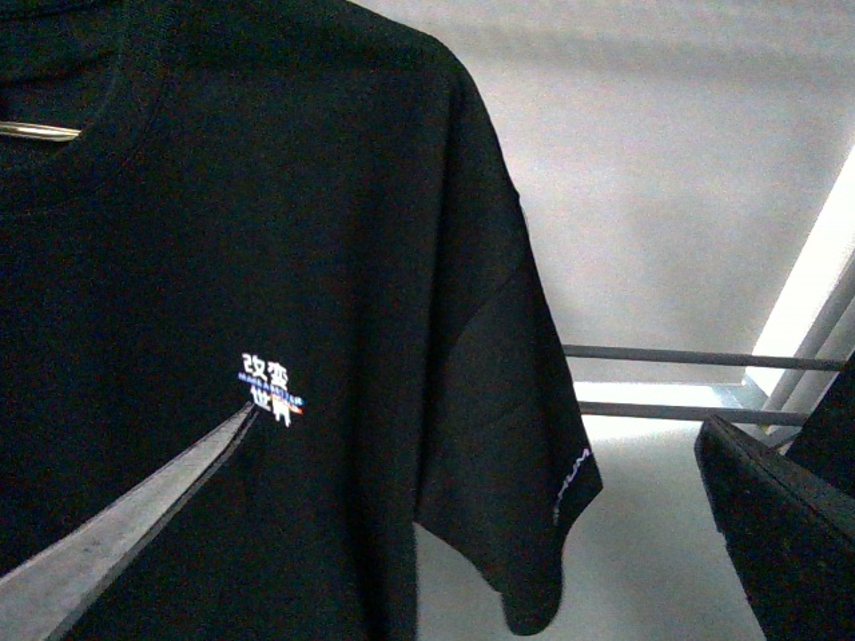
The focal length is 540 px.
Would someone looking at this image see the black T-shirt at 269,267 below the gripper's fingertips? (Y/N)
N
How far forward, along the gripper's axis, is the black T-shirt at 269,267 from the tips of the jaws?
Approximately 0.165 m
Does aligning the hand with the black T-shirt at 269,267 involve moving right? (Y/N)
N
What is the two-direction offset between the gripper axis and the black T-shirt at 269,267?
0.088 m to the left; 0.039 m down
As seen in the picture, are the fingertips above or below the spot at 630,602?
Above
